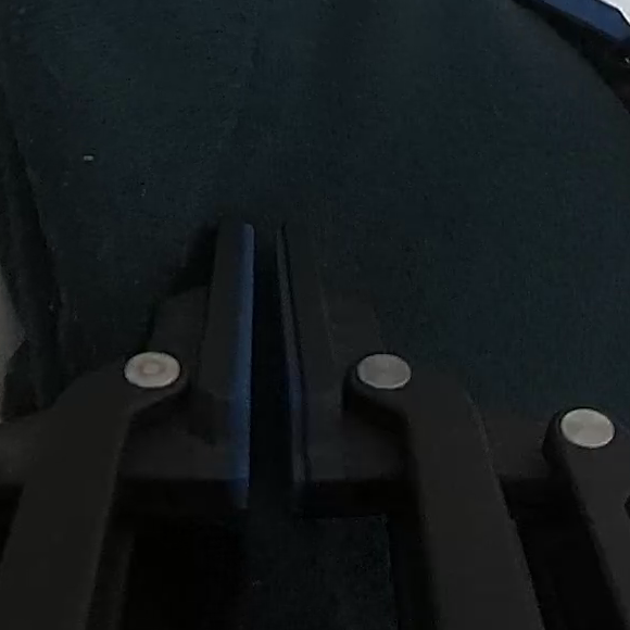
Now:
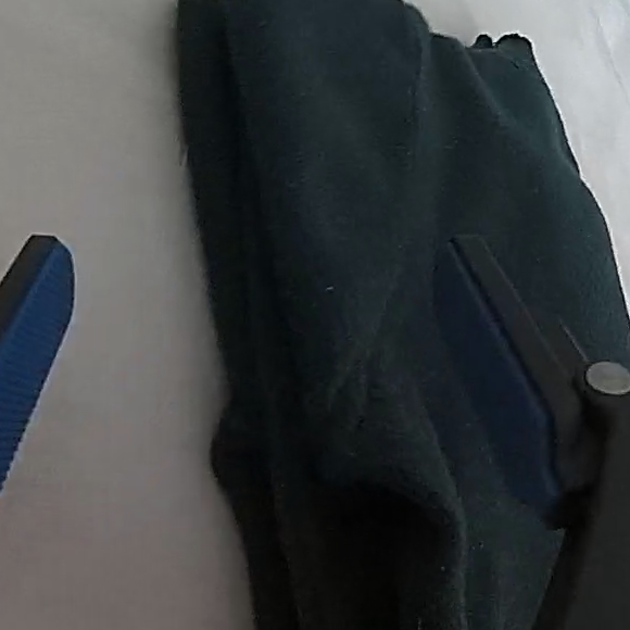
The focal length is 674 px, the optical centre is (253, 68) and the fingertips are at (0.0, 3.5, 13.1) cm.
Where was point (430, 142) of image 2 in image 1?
out of view
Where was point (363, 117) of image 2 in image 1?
out of view
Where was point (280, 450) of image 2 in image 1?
[41, 396]
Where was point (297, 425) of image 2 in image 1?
[54, 361]
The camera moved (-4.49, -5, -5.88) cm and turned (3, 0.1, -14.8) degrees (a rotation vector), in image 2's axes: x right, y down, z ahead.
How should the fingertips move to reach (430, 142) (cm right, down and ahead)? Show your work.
Same point in image 1: out of view, so can't triangulate
Depth by eye ≈ 24.7 cm
Right of the camera ≈ 6.7 cm
Down from the camera ≈ 2.8 cm
From the fingertips = (right, down, depth) − fingertips = (6.7, 2.8, 24.7) − (0.0, 3.5, 13.1) = (6.7, -0.7, 11.6) cm
Between the fingers? no
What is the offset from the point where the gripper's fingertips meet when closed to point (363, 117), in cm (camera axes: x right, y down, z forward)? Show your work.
Same point in image 1: out of view, so can't triangulate
Depth by eye ≈ 22.4 cm
Right of the camera = (x − centre x) × depth ÷ focal length = (363 − 253) × 22.4 ÷ 674 = 3.7 cm
Down from the camera = (y − centre y) × depth ÷ focal length = (117 − 68) × 22.4 ÷ 674 = 1.6 cm
From the fingertips = (right, down, depth) − fingertips = (3.7, 1.6, 22.4) − (0.0, 3.5, 13.1) = (3.7, -1.9, 9.3) cm
Between the fingers? no
